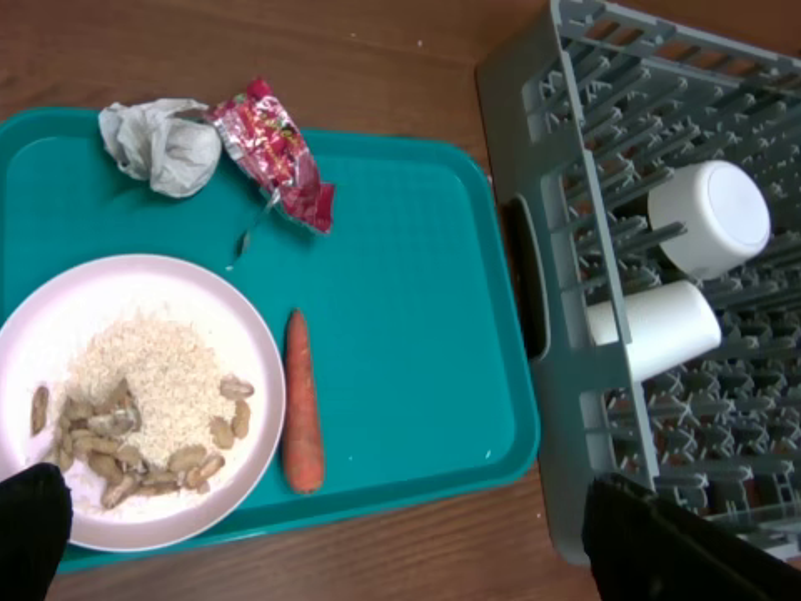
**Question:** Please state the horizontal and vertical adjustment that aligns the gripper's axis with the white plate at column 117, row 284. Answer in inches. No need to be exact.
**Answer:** Move the gripper 6 inches left and 3 inches down.

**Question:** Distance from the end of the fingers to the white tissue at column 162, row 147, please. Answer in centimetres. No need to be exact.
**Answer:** 32 centimetres.

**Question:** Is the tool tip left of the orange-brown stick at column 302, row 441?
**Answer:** No.

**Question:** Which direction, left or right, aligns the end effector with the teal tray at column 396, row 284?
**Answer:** Right.

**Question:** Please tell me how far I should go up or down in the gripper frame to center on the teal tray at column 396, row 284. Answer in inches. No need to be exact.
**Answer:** The TCP, moving up or down in gripper coordinates to center on the teal tray at column 396, row 284, needs to go 5 inches down.

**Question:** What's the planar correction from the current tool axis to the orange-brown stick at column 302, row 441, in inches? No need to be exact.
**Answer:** Left 1 inch, down 7 inches.

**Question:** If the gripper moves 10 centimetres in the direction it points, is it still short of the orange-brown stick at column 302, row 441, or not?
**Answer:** Yes.

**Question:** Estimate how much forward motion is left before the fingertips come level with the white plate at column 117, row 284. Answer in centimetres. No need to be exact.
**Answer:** 26 centimetres.

